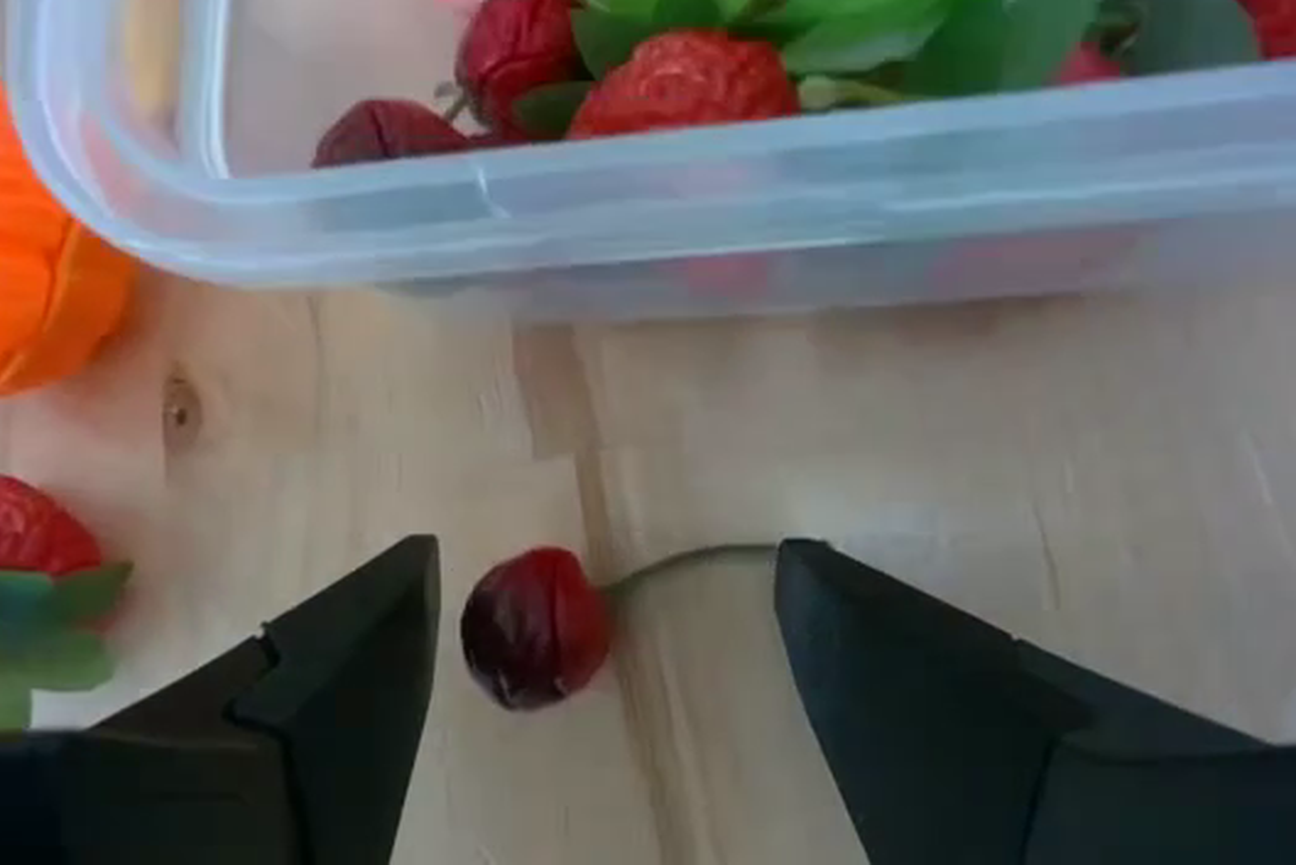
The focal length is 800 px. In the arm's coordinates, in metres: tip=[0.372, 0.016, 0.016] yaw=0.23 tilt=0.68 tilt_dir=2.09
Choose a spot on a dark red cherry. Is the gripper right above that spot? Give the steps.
Dark red cherry: at (535, 628)
Where the gripper would land: (620, 578)
Offset right in the image ~ -0.010 m
Offset up in the image ~ -0.008 m
Image right, in the arm's axes = (cos(yaw), sin(yaw)) = (cos(0.23), sin(0.23)) = (0.974, 0.228)
Image up, in the arm's axes = (-sin(yaw), cos(yaw)) = (-0.228, 0.974)
Move = offset right * image right + offset up * image up = -0.010 * (0.974, 0.228) + (-0.008) * (-0.228, 0.974) = (-0.008, -0.010) m
New position = tip + move = (0.372, 0.016) + (-0.008, -0.010) = (0.364, 0.006) m
Length of the move = sqrt((-0.008)**2 + (-0.010)**2) = 0.013 m
Lined up (within 0.02 m)? 0.013 < 0.02, so yes
